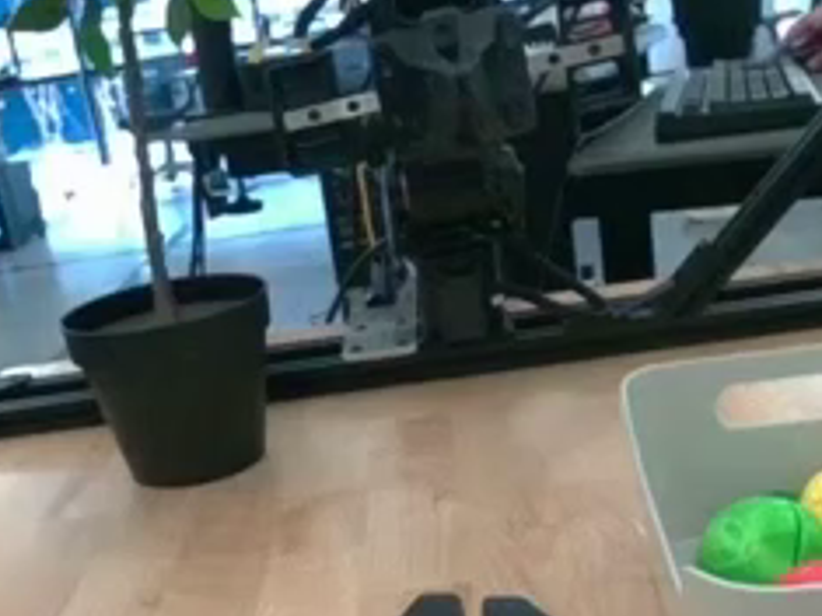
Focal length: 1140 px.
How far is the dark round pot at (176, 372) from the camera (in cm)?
63.1
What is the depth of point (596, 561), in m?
0.493
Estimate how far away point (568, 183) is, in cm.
109.8
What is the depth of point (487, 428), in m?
0.659
